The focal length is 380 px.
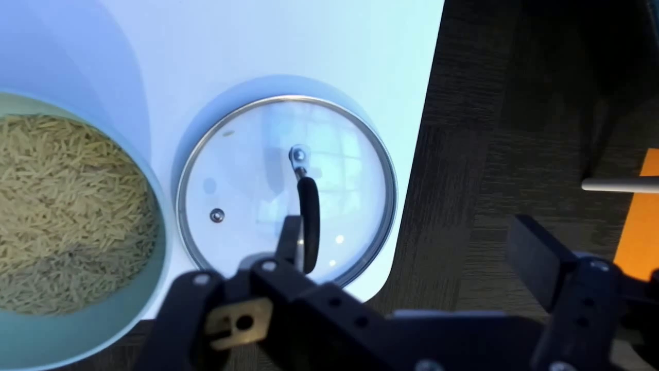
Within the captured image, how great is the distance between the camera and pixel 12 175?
209 millimetres

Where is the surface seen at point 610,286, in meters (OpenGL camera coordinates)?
(0.074, -0.027, -0.101)

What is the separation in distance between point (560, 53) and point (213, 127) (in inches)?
43.36

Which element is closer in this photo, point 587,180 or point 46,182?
point 46,182

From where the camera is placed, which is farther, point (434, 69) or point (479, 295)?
point (479, 295)

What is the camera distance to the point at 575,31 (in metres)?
1.032

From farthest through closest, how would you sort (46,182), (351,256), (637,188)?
(637,188) > (351,256) > (46,182)

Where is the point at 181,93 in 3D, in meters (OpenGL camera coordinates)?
(-0.099, 0.062, -0.249)

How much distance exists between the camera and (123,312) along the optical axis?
21.7cm

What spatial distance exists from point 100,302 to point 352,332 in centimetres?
21.3

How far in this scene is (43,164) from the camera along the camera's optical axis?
21.1cm

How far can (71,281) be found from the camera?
22.9 cm

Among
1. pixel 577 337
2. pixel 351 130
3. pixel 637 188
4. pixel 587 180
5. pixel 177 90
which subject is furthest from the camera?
pixel 587 180

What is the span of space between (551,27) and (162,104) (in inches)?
43.25

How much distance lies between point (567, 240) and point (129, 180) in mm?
1314

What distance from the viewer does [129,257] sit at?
9.03 inches

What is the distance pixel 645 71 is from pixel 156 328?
1465 mm

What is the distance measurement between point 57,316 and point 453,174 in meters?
0.959

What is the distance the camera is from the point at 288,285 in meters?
0.105

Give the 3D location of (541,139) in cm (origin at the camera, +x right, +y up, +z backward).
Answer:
(59.9, 13.5, -108.4)

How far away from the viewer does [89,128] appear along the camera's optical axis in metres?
0.215

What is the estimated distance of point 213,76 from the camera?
25.1 centimetres

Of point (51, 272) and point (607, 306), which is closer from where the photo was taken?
point (607, 306)
